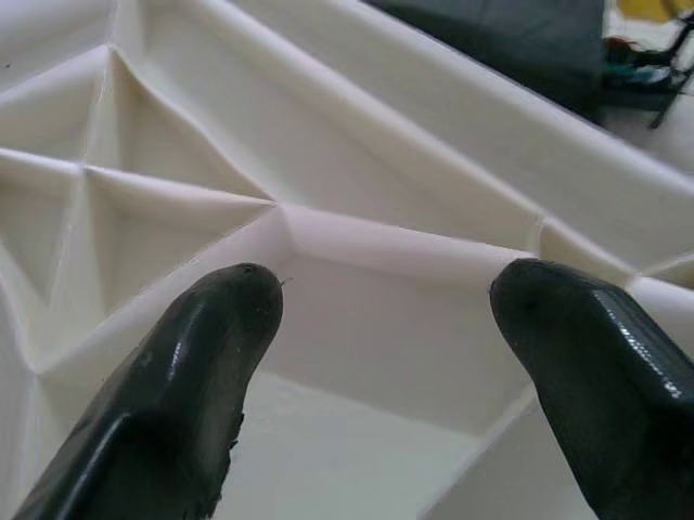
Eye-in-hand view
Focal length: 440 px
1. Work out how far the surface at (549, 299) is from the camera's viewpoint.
Roughly 79mm.
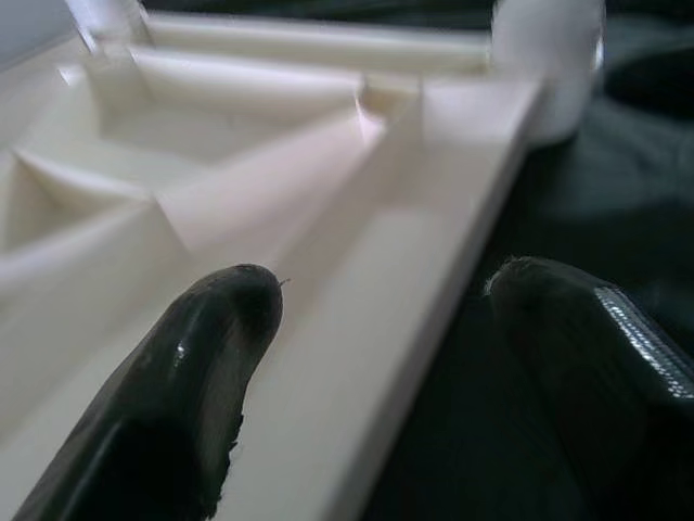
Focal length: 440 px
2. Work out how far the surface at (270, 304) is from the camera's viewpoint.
Roughly 94mm.
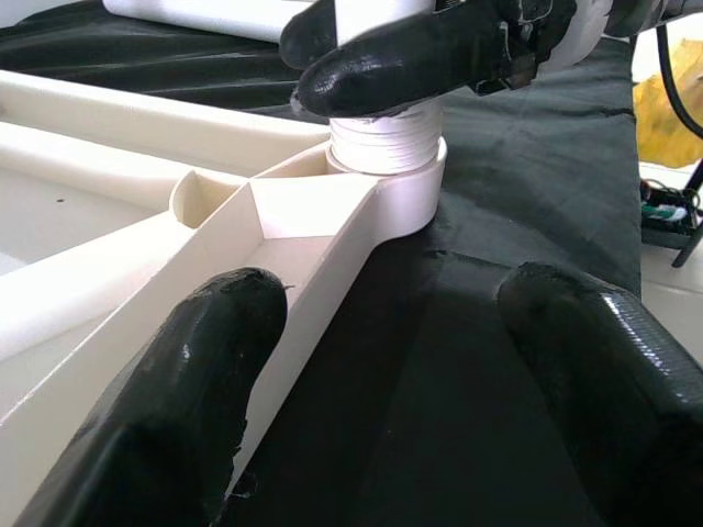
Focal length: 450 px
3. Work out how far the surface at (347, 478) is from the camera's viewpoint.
Roughly 131mm.
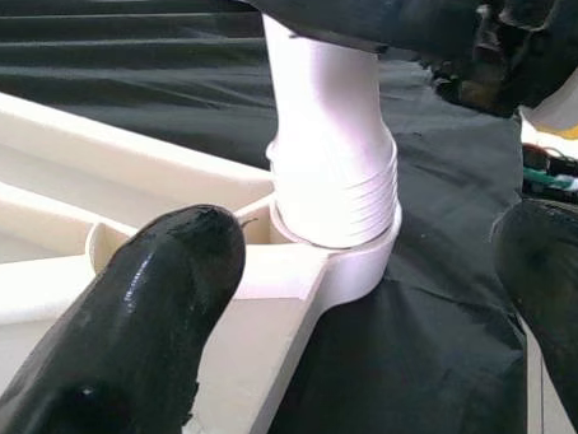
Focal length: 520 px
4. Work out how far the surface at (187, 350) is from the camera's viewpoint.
Roughly 73mm.
